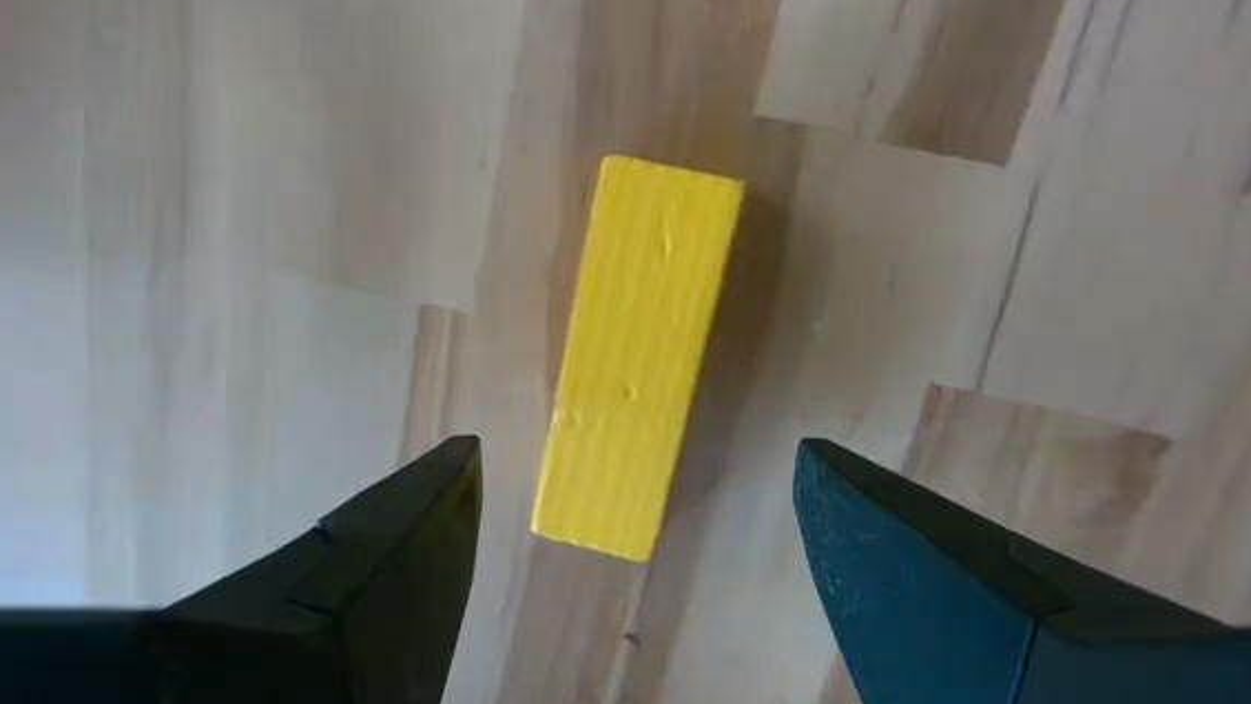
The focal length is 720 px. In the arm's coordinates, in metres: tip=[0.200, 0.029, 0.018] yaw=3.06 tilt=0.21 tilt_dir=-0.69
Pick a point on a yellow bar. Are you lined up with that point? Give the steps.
Yellow bar: at (640, 355)
Going straight down, the gripper lands at: (660, 433)
Gap right in the picture ≈ -0.003 m
Gap up in the picture ≈ 0.015 m
Picture right, in the arm's axes = (cos(yaw), sin(yaw)) = (cos(3.06), sin(3.06)) = (-0.997, 0.082)
Picture up, in the arm's axes = (-sin(yaw), cos(yaw)) = (-0.082, -0.997)
Move = gap right × picture right + gap up × picture up = -0.003 × (-0.997, 0.082) + 0.015 × (-0.082, -0.997) = (0.002, -0.015) m
New position = tip + move = (0.200, 0.029) + (0.002, -0.015) = (0.202, 0.014) m
Length of the move = √(0.002² + (-0.015)²) = 0.015 m
Lined up (within 0.02 m)? 0.015 < 0.02, so yes
